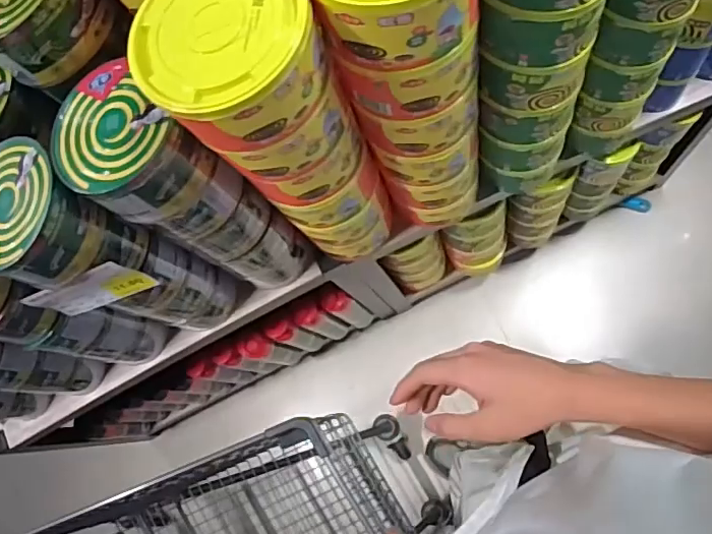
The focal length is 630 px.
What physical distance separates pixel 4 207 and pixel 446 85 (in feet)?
1.449

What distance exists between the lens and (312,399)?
1516 mm

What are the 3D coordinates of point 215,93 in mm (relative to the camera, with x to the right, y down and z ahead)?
(-101, -122, 423)

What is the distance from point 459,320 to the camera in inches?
62.04

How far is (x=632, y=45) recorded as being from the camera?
24.73 inches

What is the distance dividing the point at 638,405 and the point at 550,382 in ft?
0.237

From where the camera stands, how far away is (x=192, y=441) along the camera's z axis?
1579 mm

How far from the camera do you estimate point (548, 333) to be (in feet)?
5.039

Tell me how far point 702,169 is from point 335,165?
4.526 feet

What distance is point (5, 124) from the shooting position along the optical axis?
59.4 centimetres

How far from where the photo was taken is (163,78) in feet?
1.405

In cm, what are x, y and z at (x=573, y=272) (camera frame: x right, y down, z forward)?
(57.1, 1.1, 158.4)

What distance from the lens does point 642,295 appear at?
1527mm

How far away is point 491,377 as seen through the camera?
1.553 feet

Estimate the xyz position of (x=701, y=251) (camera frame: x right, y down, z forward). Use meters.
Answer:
(0.944, -0.051, 1.534)
